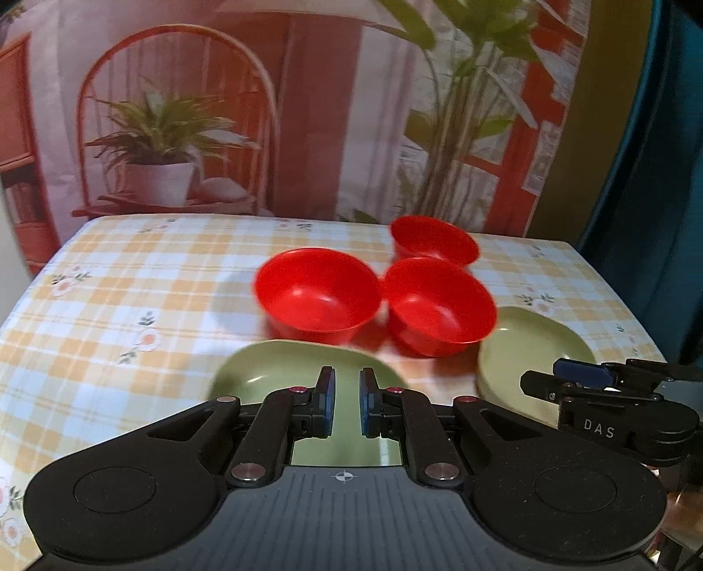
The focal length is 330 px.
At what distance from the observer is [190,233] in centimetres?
43.1

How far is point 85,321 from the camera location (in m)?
0.276

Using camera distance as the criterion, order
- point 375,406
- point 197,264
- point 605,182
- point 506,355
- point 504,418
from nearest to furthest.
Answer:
point 504,418, point 375,406, point 506,355, point 197,264, point 605,182

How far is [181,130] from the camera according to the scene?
456mm

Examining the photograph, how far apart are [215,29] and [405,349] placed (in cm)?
53.3

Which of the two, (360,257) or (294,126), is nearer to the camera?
(360,257)

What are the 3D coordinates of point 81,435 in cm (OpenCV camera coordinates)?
(-21.9, 11.5, 18.7)

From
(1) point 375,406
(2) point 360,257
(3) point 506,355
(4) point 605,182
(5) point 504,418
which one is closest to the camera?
(5) point 504,418

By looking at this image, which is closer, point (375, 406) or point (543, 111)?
point (375, 406)

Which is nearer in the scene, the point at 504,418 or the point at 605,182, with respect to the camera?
the point at 504,418

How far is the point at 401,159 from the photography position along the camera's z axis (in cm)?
52.3

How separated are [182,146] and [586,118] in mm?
784

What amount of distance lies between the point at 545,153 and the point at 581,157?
13.6 cm

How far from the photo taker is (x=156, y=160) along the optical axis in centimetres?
48.4

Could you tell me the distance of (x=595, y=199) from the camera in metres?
0.621

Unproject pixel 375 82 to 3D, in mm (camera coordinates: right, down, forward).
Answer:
(47, -336, 433)

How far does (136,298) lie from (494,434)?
0.367 meters

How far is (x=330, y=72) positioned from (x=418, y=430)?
51.3 cm

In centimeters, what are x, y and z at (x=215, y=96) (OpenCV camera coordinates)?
(-21.0, -32.3, 42.7)

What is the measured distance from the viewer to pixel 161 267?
0.364 metres

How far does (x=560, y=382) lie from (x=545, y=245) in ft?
1.567

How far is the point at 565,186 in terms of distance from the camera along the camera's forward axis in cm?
57.5

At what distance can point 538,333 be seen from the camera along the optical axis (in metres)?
0.332
